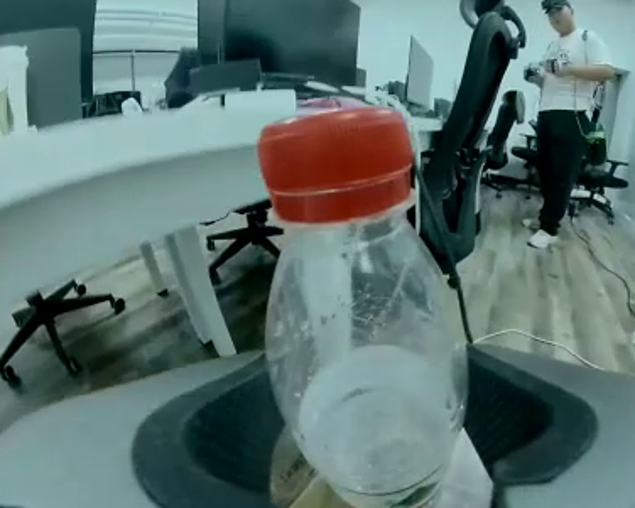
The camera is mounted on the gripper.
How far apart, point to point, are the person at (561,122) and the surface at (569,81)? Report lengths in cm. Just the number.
27.1
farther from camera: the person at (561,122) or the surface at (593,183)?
surface at (593,183)
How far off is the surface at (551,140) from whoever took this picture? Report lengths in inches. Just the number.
43.9
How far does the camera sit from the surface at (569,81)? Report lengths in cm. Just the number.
86.7
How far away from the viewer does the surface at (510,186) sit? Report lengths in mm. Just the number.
2643
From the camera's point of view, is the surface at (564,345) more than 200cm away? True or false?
false
